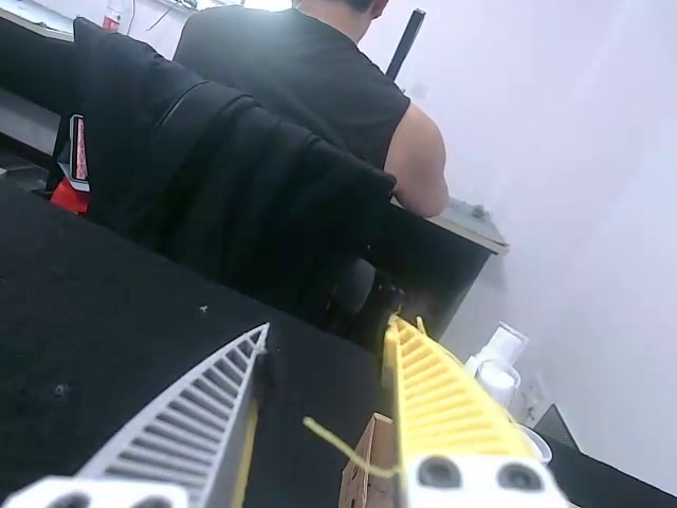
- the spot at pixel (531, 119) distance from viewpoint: 5 feet
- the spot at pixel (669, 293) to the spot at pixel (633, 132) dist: 2 feet
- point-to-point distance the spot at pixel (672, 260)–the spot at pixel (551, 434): 2 feet
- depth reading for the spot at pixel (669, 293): 4 feet
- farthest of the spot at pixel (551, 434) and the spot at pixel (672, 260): the spot at pixel (551, 434)
